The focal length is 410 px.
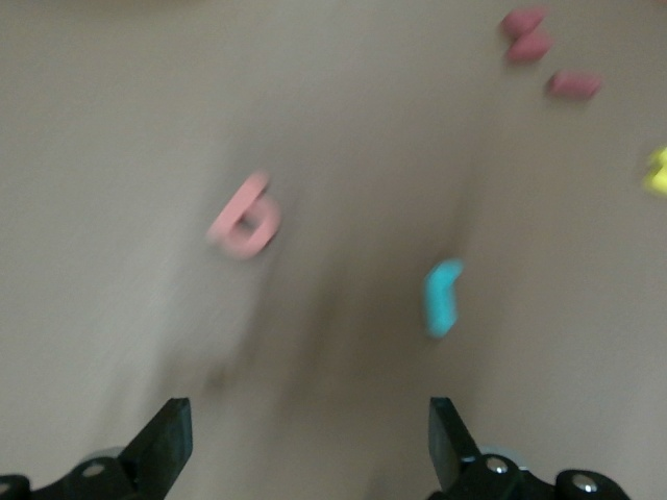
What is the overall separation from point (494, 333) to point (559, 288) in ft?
0.153

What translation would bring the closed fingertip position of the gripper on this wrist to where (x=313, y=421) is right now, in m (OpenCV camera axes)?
(-0.001, 0.019, 0.032)

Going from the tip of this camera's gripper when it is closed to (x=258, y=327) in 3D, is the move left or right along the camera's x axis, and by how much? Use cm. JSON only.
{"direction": "left", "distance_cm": 2.7}

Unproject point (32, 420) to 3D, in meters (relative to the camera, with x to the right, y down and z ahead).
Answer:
(-0.133, 0.073, 0.176)

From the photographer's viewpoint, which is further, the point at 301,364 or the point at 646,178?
the point at 646,178

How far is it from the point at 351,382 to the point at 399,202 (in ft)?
0.309

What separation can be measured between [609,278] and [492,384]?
93 mm

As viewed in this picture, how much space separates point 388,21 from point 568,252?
6.30 inches

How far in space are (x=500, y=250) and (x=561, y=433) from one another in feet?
0.349

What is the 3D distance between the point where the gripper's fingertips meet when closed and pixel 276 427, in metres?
0.040

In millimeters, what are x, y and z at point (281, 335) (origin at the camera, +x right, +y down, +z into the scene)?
(-27, 39, 196)

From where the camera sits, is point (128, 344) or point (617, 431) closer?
point (128, 344)

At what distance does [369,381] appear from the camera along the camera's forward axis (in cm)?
20.2

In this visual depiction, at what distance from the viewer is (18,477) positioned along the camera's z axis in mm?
101

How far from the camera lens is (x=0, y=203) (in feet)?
0.581

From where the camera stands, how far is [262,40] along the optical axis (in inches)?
7.84

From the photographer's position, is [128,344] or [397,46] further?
[397,46]

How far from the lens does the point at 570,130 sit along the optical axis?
0.228 m

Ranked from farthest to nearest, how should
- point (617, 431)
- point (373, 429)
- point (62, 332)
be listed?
point (617, 431) → point (373, 429) → point (62, 332)

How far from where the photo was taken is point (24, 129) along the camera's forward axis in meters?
0.180

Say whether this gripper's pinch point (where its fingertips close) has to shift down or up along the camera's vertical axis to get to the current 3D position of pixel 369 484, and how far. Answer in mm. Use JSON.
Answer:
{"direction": "down", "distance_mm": 53}

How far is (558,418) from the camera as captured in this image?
22.0 centimetres

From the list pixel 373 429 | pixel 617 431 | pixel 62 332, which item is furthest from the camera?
pixel 617 431

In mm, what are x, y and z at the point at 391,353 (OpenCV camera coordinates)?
(28, 50, 205)

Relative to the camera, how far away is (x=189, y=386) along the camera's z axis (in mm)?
187

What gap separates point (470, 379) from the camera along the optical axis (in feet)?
0.694

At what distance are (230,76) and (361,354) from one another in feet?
0.496
